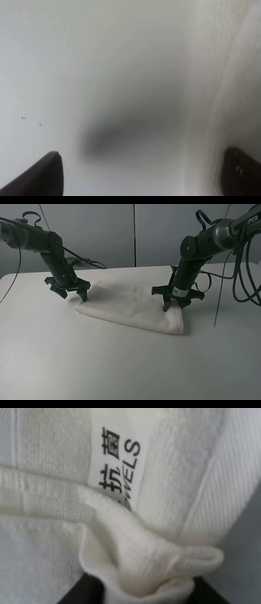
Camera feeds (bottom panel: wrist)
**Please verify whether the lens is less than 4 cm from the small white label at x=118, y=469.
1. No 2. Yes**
1

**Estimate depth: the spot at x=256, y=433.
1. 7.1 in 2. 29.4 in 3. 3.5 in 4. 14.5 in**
3

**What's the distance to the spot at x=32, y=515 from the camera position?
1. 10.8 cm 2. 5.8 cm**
1

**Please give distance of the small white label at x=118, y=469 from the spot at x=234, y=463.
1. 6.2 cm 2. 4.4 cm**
2

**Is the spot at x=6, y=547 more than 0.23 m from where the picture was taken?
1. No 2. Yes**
1

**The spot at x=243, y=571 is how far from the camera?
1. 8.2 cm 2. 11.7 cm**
2

